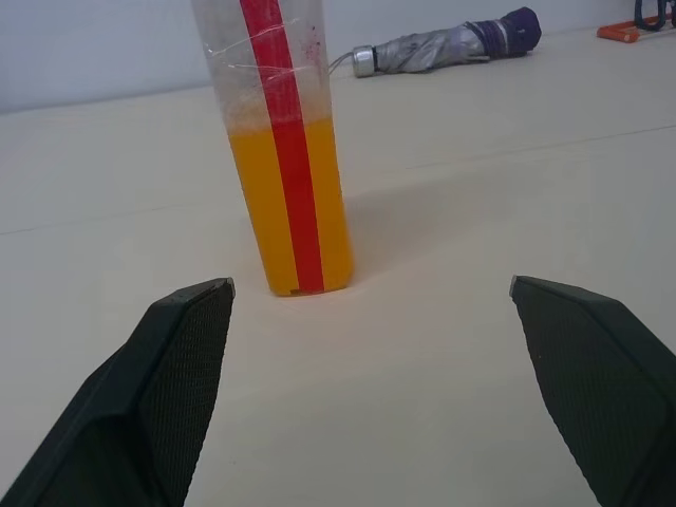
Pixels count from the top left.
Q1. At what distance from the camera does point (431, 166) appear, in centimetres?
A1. Roughly 29.9 centimetres

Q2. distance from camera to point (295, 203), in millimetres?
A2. Roughly 174 millimetres

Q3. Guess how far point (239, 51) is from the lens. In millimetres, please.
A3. Roughly 143 millimetres

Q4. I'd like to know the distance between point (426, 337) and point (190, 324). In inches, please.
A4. Roughly 4.6 inches

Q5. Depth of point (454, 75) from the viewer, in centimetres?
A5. Roughly 49.2 centimetres

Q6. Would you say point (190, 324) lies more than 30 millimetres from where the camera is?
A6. Yes

